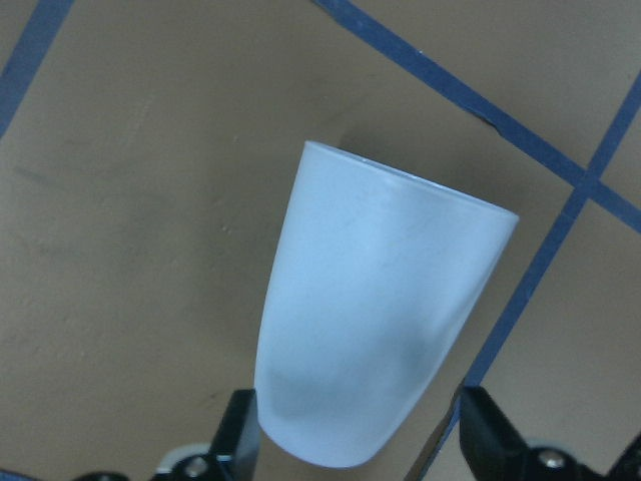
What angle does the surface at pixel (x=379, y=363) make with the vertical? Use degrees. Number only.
81
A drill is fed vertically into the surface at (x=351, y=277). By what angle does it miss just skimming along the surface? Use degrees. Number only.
71
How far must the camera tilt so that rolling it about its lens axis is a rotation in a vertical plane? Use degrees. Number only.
75
